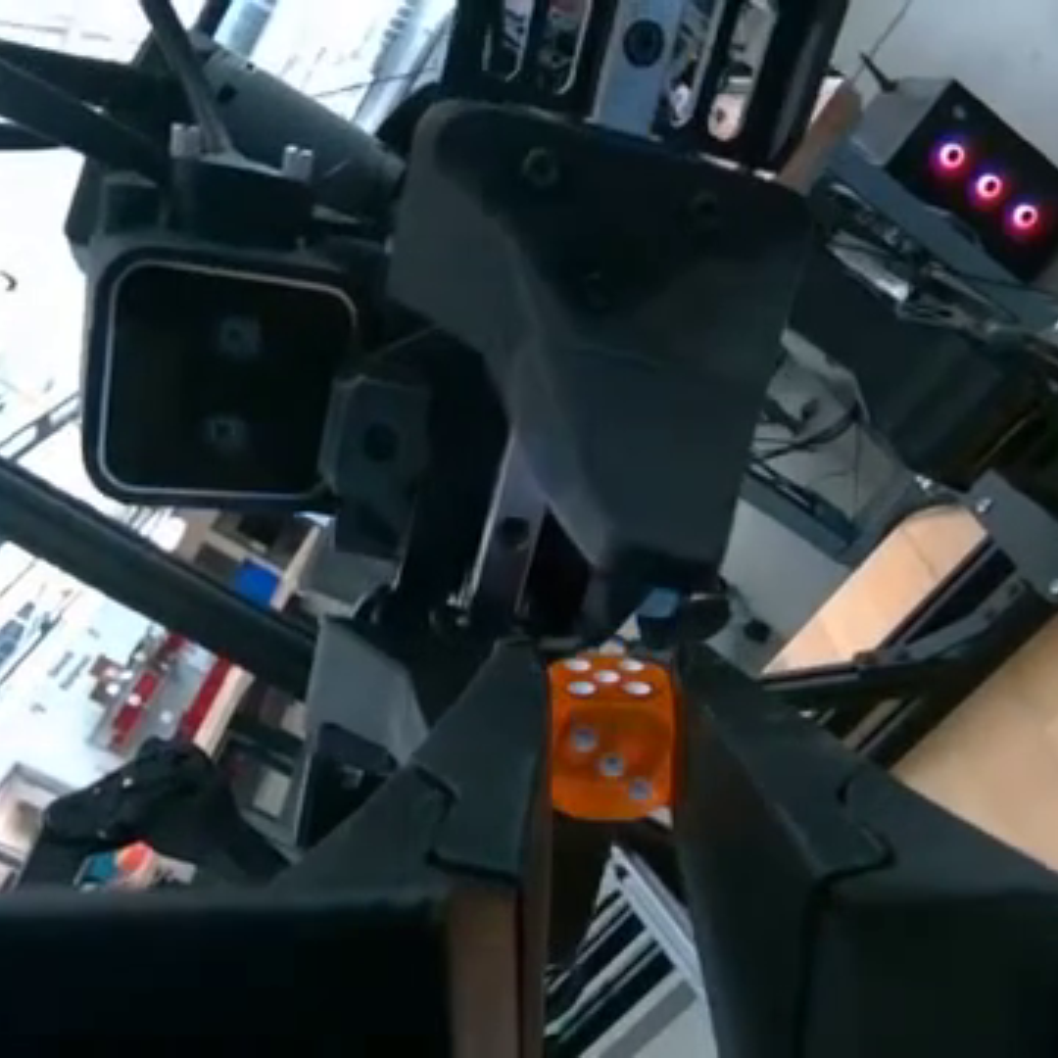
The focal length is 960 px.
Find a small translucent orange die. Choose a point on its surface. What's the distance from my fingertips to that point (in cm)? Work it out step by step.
Where the fingertips would meet: at (615, 685), depth ≈ 10.9 cm
Small translucent orange die: at (609, 736), depth ≈ 9.8 cm
Ahead = object depth − fingertip depth = 9.8 − 10.9 = -1.1 cm
Right of the fingertips ≈ -0.2 cm
Down from the fingertips ≈ 0.3 cm
Distance = √(ahead² + right² + down²) = √((-1.1)² + (-0.2)² + 0.3²) = 1.2 cm
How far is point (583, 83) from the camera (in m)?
0.156
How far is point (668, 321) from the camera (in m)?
0.128
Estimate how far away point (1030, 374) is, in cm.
49.8
